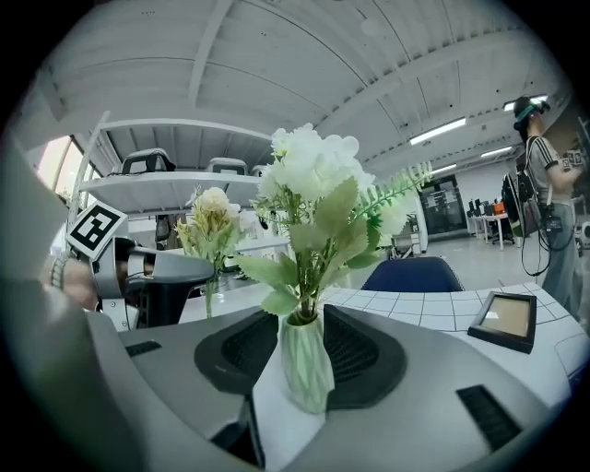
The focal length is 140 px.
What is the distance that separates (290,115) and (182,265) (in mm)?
2522

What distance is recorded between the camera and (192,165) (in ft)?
3.503

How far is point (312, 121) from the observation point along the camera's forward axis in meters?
1.952

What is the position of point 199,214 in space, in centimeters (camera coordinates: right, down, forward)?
(-15.0, -3.4, 18.6)

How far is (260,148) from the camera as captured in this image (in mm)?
1126

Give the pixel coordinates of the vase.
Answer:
[305,368]

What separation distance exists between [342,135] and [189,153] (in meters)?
2.663

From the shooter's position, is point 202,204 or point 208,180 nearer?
point 202,204

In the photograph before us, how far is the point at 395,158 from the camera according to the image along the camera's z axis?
113.29 inches

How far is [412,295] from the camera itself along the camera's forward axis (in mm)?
301

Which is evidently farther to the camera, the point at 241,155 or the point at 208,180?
the point at 241,155

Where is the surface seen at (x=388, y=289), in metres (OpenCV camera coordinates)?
(0.333, 0.193, 0.436)

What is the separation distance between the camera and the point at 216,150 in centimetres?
99.9

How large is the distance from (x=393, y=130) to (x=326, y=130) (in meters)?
1.570

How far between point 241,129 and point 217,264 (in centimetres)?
112.0

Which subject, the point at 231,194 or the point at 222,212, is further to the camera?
the point at 231,194

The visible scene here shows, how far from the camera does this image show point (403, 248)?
3725 millimetres

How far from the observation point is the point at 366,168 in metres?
3.458
